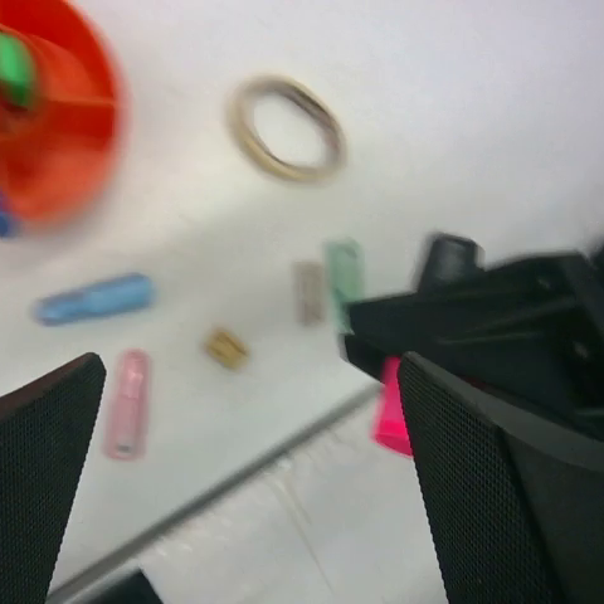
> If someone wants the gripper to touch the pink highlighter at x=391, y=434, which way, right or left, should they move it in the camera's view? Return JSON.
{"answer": "right"}
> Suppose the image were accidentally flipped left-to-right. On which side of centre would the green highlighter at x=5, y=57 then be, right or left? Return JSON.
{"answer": "right"}
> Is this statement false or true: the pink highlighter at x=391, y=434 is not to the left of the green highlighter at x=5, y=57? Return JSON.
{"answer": "true"}
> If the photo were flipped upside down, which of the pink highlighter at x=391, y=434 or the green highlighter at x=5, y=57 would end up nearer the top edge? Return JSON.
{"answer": "the pink highlighter"}
